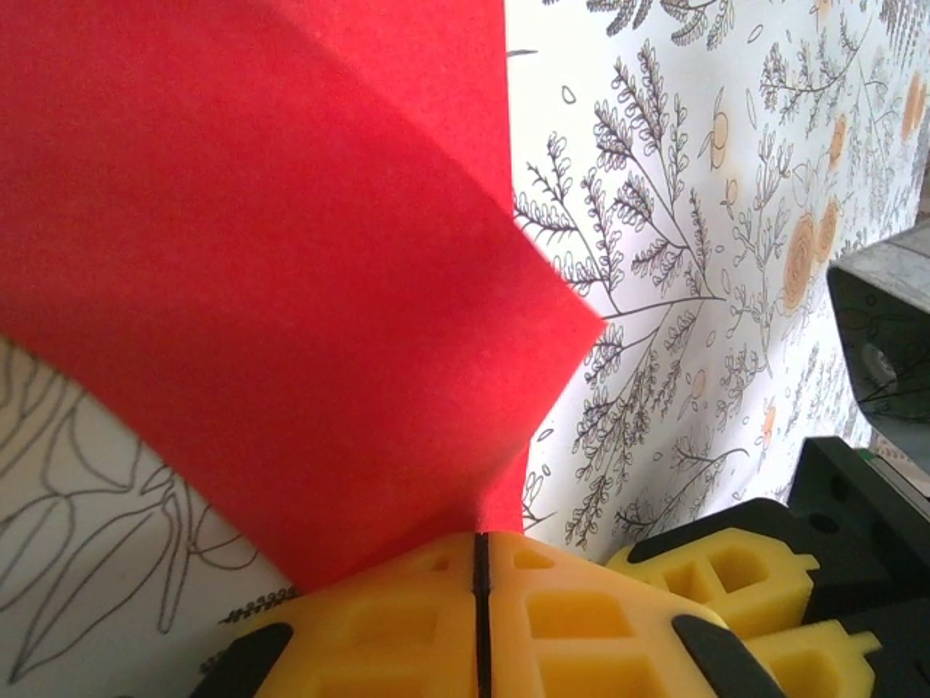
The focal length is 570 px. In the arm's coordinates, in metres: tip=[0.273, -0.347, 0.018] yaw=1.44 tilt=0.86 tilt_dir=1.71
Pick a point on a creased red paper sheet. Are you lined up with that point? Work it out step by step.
Creased red paper sheet: at (266, 265)
Spot straight below the gripper: (462, 547)
Offset right in the image: about -0.031 m
Offset up in the image: about 0.050 m
Image right, in the arm's axes = (cos(yaw), sin(yaw)) = (cos(1.44), sin(1.44)) = (0.130, 0.991)
Image up, in the arm's axes = (-sin(yaw), cos(yaw)) = (-0.991, 0.130)
Move = offset right * image right + offset up * image up = -0.031 * (0.130, 0.991) + 0.050 * (-0.991, 0.130) = (-0.054, -0.024) m
New position = tip + move = (0.273, -0.347) + (-0.054, -0.024) = (0.219, -0.371) m
Length of the move = sqrt((-0.054)^2 + (-0.024)^2) = 0.059 m
Lined up (within 0.02 m)? 0.059 >= 0.02, so no
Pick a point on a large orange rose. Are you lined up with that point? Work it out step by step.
Large orange rose: at (799, 261)
Spot straight below the gripper: (462, 547)
Offset right in the image: about 0.193 m
Offset up in the image: about 0.033 m
Image right, in the arm's axes = (cos(yaw), sin(yaw)) = (cos(1.44), sin(1.44)) = (0.130, 0.991)
Image up, in the arm's axes = (-sin(yaw), cos(yaw)) = (-0.991, 0.130)
Move = offset right * image right + offset up * image up = 0.193 * (0.130, 0.991) + 0.033 * (-0.991, 0.130) = (-0.008, 0.196) m
New position = tip + move = (0.273, -0.347) + (-0.008, 0.196) = (0.265, -0.151) m
Length of the move = sqrt((-0.008)^2 + 0.196^2) = 0.196 m
Lined up (within 0.02 m)? 0.196 >= 0.02, so no
